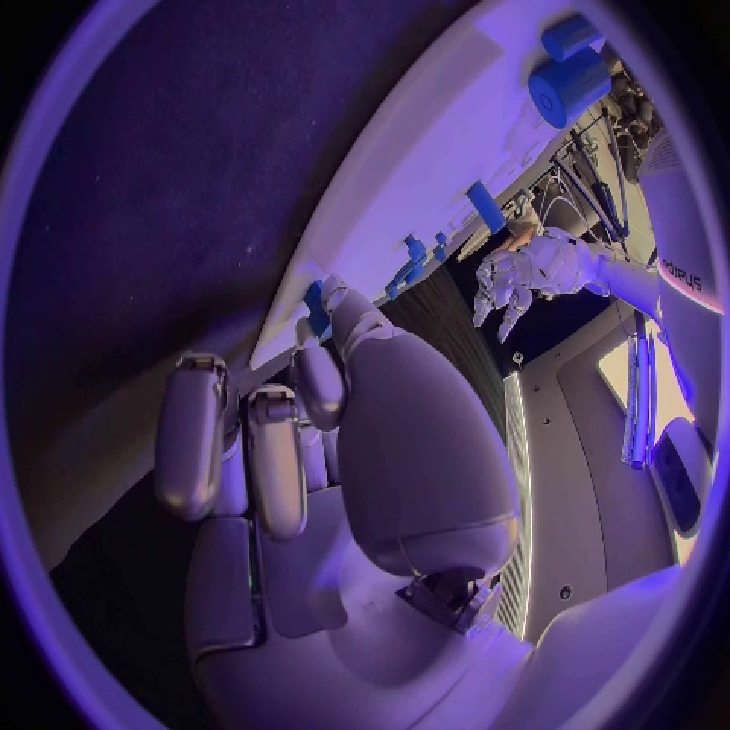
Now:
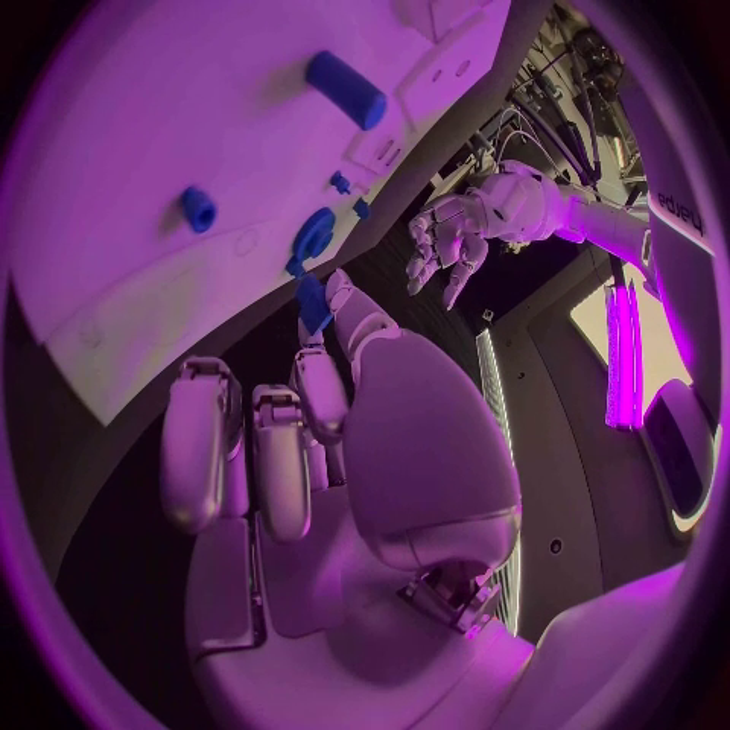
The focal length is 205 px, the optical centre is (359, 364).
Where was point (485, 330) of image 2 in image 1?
[514, 373]
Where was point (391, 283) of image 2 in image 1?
[430, 315]
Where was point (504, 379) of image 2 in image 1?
[529, 424]
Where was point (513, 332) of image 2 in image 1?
[542, 378]
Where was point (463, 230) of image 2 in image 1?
[513, 280]
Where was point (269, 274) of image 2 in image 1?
[375, 290]
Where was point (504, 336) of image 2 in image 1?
[532, 382]
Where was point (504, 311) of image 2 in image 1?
[534, 355]
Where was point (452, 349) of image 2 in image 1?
[481, 386]
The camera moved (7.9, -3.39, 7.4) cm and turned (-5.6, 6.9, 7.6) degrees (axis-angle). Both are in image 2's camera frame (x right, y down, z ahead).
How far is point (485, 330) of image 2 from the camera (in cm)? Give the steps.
In image 1: (514, 373)
Lens distortion: too large to triangulate
Depth by eye ≈ 280.4 cm
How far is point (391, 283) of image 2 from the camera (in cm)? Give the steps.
In image 1: (430, 315)
Lens distortion: too large to triangulate
Depth by eye ≈ 153.4 cm
